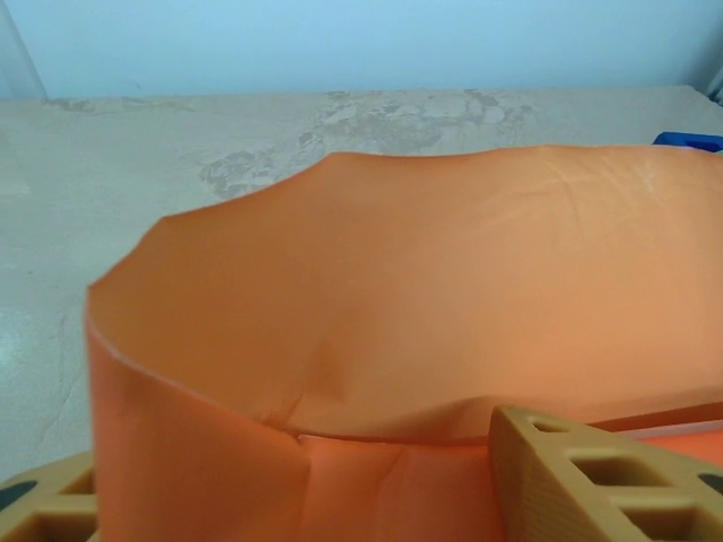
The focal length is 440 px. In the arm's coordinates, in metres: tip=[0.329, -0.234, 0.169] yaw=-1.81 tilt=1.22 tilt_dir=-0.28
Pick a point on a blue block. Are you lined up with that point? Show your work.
Blue block: at (716, 143)
Spot straight below the gripper: below the picture
Gap right in the picture: about 0.312 m
Gap up in the picture: about 0.293 m
Picture right, in the arm's axes = (cos(yaw), sin(yaw)) = (cos(-1.81), sin(-1.81)) = (-0.237, -0.972)
Picture up, in the arm's axes = (-sin(yaw), cos(yaw)) = (0.972, -0.237)
Move = gap right * picture right + gap up * picture up = 0.312 * (-0.237, -0.972) + 0.293 * (0.972, -0.237) = (0.211, -0.373) m
Target = tip + move = (0.329, -0.234) + (0.211, -0.373) = (0.540, -0.607) m
Length of the move = sqrt(0.211^2 + (-0.373)^2) = 0.429 m
Lined up (within 0.02 m)? 0.429 >= 0.02, so no
